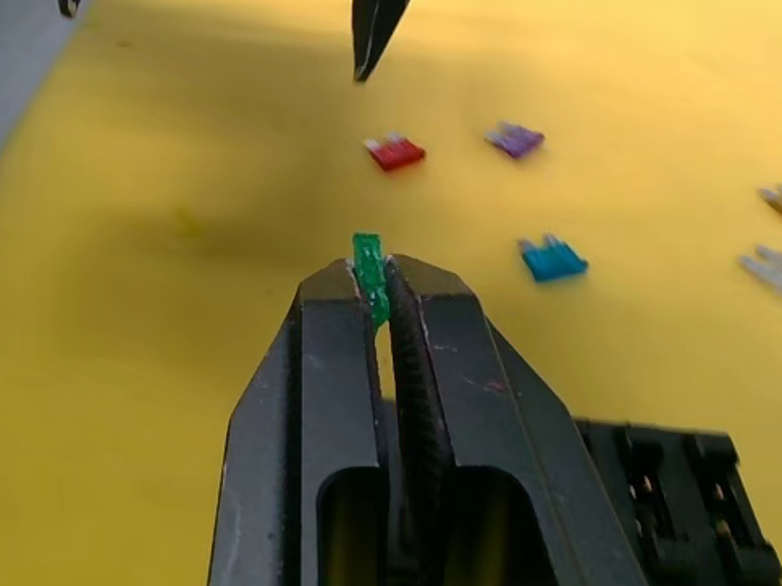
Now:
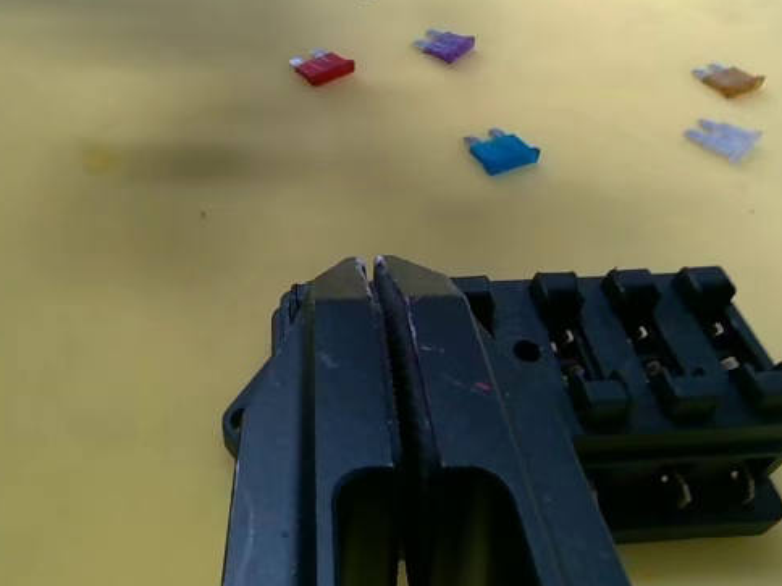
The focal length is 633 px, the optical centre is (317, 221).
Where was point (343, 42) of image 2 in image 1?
[419, 128]
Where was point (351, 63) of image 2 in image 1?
[421, 151]
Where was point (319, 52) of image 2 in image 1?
[394, 136]
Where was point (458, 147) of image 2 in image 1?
[511, 250]
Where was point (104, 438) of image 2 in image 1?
[164, 497]
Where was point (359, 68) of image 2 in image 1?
[429, 157]
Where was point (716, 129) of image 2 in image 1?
[771, 259]
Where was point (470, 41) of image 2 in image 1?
[539, 137]
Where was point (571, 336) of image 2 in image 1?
hidden
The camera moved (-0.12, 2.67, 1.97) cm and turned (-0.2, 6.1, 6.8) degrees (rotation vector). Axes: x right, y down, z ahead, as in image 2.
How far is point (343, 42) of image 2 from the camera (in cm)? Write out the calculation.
Same point in image 1: (419, 128)
Lens distortion: small
Corrected for the turn = (419, 128) rotated by (0.2, -6.1, -6.8) degrees = (339, 119)
Parallax in y = 119 − 42 = 77 px
Pixels from centre = 119 − 221 = -102 px
Depth = (focal length × move down − pixels from centre × move ahead) / parallax = (633 × 2.67 − (-102) × 1.97) / 77 = (1690.11 − (-200.94)) / 77 = 1891.05 / 77 = 24.6 cm
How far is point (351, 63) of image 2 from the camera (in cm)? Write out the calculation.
Same point in image 1: (421, 151)
Lens distortion: small
Corrected for the turn = (421, 151) rotated by (0.2, -6.1, -6.8) degrees = (344, 142)
Parallax in y = 142 − 63 = 79 px
Pixels from centre = 142 − 221 = -79 px
Depth = (focal length × move down − pixels from centre × move ahead) / parallax = (633 × 2.67 − (-79) × 1.97) / 79 = (1690.11 − (-155.63)) / 79 = 1845.74 / 79 = 23.4 cm
